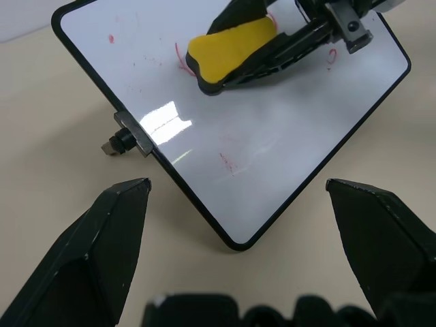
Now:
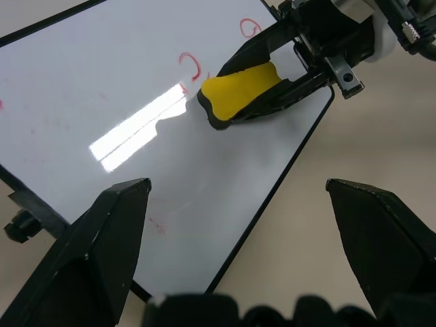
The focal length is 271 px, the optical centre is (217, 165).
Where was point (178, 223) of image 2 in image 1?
[234, 173]
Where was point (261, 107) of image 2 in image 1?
moved
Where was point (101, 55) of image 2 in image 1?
[180, 13]
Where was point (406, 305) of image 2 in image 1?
on the gripper
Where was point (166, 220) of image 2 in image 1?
[224, 169]
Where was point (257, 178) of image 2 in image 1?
[312, 145]
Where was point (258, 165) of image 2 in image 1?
[314, 132]
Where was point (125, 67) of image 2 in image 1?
[199, 26]
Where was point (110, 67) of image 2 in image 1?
[187, 25]
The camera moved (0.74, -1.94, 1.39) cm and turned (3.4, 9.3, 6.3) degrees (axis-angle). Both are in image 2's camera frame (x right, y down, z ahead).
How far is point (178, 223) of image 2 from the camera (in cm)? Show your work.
Same point in image 1: (234, 173)
Lens distortion: small
With the camera's turn undone = (234, 173) rotated by (-3.4, -9.3, -6.3) degrees = (192, 190)
Disparity in y = 190 - 223 = -33 px
Pixels from centre = 190 - 165 = 25 px
Depth = (focal length · move down - pixels from centre · move ahead) / disparity = (271 · (-1.94) - 25 · 1.39) / (-33) = (-525.74 - 34.75) / (-33) = -560.49 / (-33) = 17.0 cm
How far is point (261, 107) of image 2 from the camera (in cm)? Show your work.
Same point in image 1: it moved, so can't triangulate
Depth ≈ 19.0 cm
